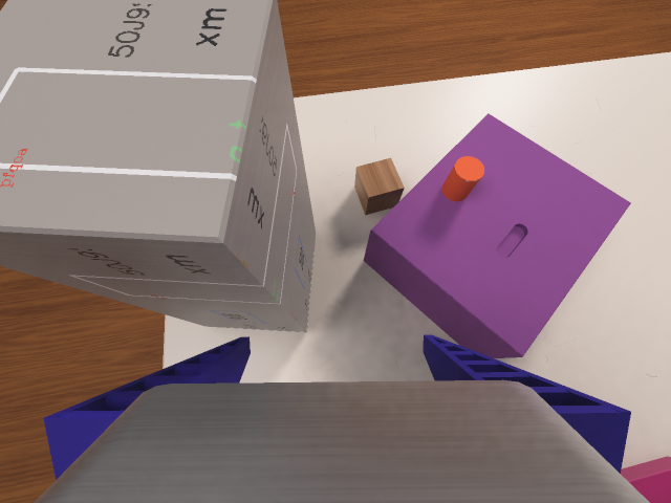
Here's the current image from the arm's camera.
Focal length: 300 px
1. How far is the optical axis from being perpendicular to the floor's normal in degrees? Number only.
69
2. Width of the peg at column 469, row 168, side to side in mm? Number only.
15
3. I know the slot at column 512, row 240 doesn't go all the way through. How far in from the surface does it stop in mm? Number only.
3
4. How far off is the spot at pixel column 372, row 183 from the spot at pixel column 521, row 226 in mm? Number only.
94
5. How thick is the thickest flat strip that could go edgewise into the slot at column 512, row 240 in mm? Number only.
8
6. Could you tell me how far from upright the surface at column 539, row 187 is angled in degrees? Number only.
90
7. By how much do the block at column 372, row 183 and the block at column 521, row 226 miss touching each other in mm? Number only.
10
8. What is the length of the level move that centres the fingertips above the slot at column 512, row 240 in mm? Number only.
111
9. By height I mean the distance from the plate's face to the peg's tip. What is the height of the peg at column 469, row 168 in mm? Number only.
21
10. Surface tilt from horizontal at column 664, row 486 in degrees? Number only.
0
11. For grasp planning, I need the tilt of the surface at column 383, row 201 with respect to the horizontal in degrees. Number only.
90
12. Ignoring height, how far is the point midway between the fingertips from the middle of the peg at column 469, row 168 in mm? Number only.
112
